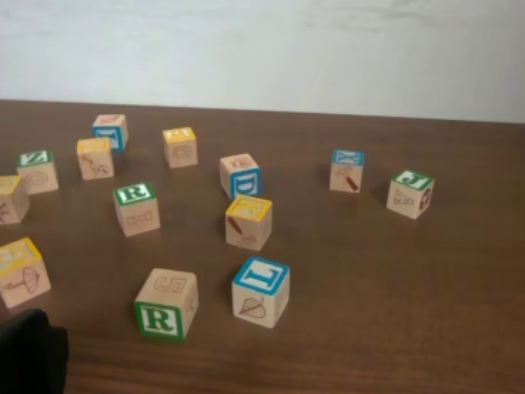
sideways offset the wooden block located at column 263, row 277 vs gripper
Left 0.012 m.
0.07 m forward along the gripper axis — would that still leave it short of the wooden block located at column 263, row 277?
Yes.
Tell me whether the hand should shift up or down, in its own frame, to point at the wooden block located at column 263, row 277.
Down.
